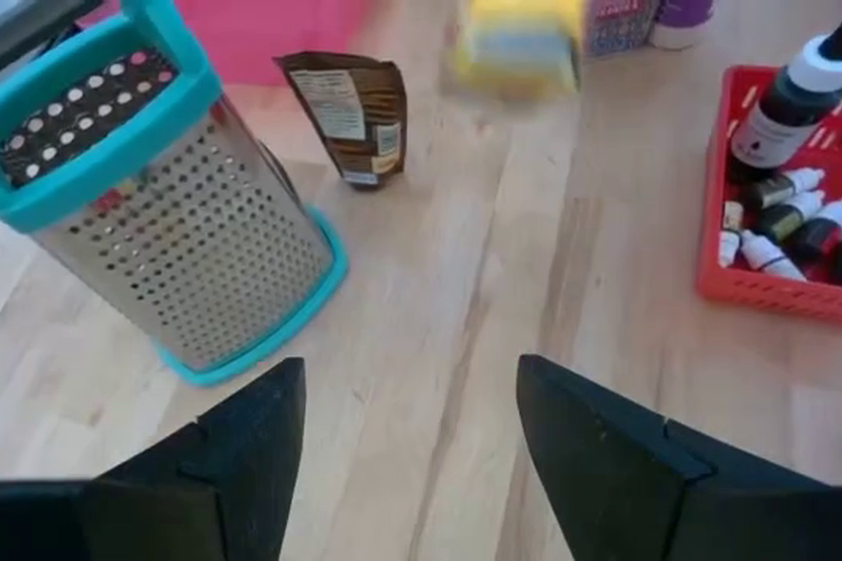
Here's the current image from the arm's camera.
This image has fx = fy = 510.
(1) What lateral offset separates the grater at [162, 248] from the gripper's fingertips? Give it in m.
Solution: left: 0.110 m
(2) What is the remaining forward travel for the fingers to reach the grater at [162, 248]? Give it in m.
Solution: approximately 0.147 m
